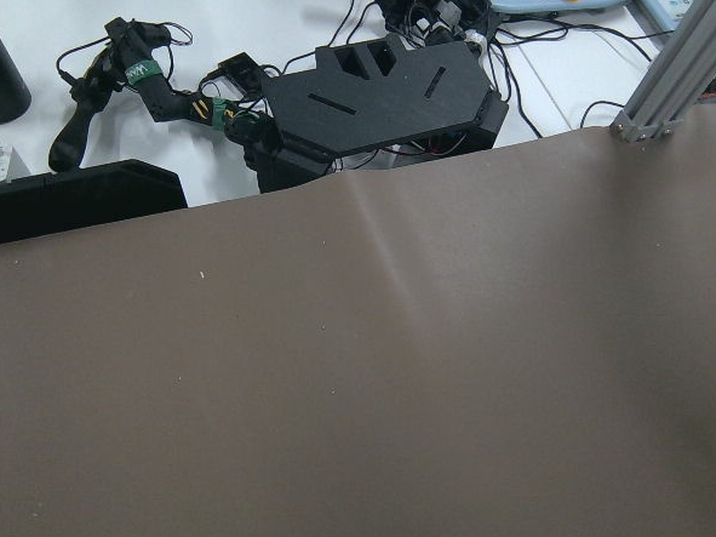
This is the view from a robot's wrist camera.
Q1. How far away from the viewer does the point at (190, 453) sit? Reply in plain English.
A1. It's about 0.431 m away.

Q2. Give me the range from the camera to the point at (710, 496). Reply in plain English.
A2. Close to 0.443 m.

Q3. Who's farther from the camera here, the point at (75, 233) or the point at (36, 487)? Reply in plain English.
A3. It would be the point at (75, 233).

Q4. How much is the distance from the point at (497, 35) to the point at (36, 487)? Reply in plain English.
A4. Best guess: 0.817 m.

